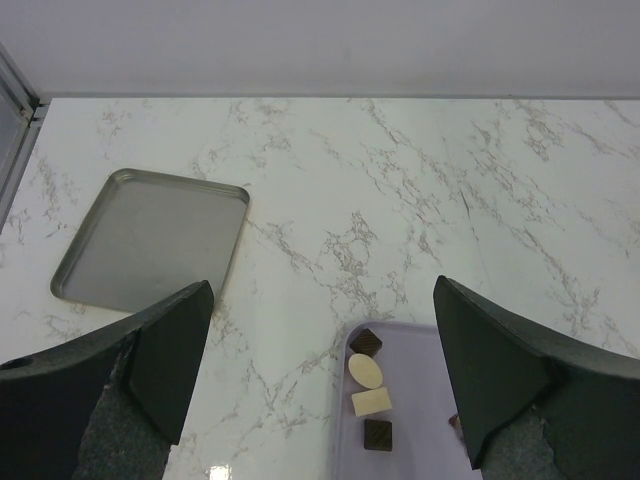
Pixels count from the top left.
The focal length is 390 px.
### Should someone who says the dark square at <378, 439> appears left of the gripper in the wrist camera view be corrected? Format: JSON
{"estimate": "yes"}

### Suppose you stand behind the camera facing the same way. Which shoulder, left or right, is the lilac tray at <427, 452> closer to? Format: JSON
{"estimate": "right"}

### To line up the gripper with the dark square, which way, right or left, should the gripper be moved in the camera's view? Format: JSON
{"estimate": "right"}

